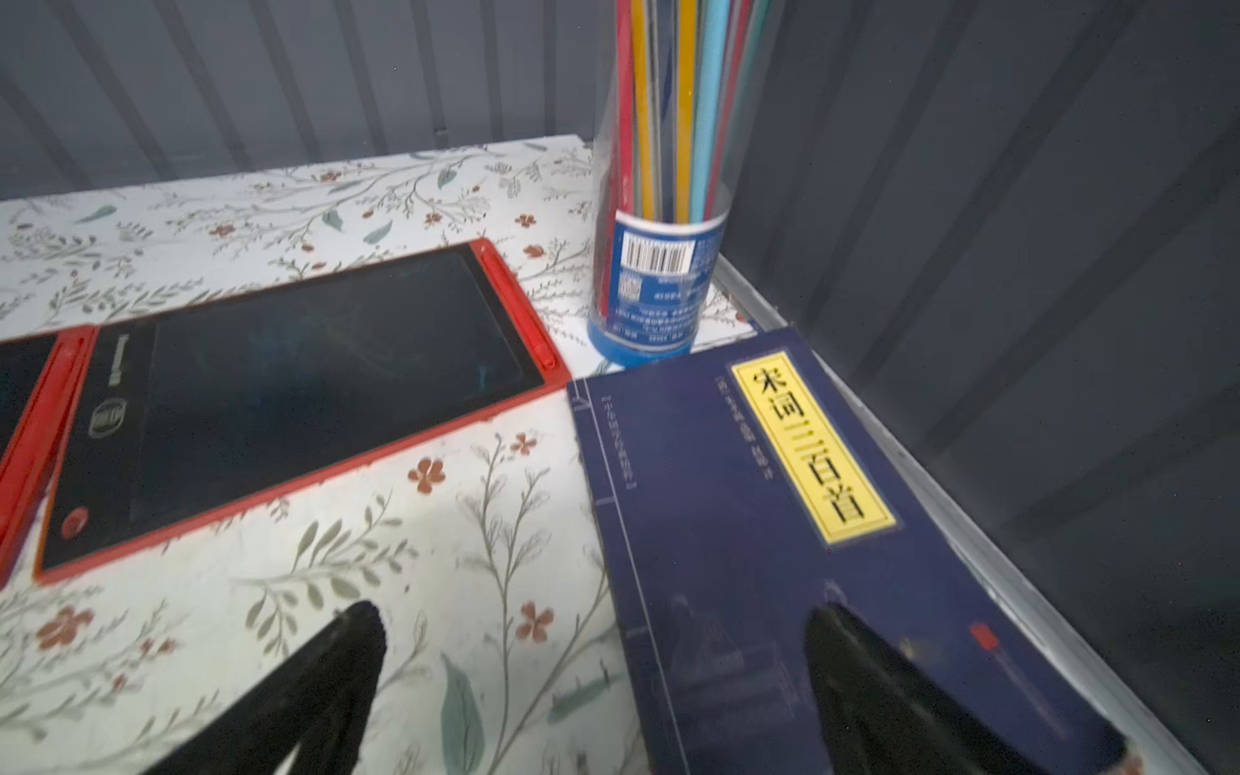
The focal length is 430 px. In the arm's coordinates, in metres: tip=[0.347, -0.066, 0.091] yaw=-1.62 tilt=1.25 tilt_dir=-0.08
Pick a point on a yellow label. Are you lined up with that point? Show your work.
Yellow label: pixel (828, 472)
Going straight down, the gripper lands at: (587, 703)
Gap right in the image ≈ 0.102 m
Gap up in the image ≈ 0.077 m
Image right, in the arm's axes = (cos(yaw), sin(yaw)) = (cos(-1.62), sin(-1.62)) = (-0.049, -0.999)
Image up, in the arm's axes = (-sin(yaw), cos(yaw)) = (0.999, -0.049)
Move = gap right × image right + gap up × image up = 0.102 × (-0.049, -0.999) + 0.077 × (0.999, -0.049) = (0.072, -0.106) m
New position = tip + move = (0.347, -0.066) + (0.072, -0.106) = (0.419, -0.172) m
Length of the move = √(0.072² + (-0.106)²) = 0.128 m
Lined up (within 0.02 m)? 0.128 ≥ 0.02, so no
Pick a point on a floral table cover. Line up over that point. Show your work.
Floral table cover: pixel (469, 536)
Going straight down, the gripper lands at: (587, 703)
Gap right in the image ≈ -0.051 m
Gap up in the image ≈ 0.053 m
Image right, in the arm's axes = (cos(yaw), sin(yaw)) = (cos(-1.62), sin(-1.62)) = (-0.049, -0.999)
Image up, in the arm's axes = (-sin(yaw), cos(yaw)) = (0.999, -0.049)
Move = gap right × image right + gap up × image up = -0.051 × (-0.049, -0.999) + 0.053 × (0.999, -0.049) = (0.055, 0.048) m
New position = tip + move = (0.347, -0.066) + (0.055, 0.048) = (0.402, -0.018) m
Length of the move = √(0.055² + 0.048²) = 0.073 m
Lined up before the move (within 0.02 m)? 0.073 ≥ 0.02, so no
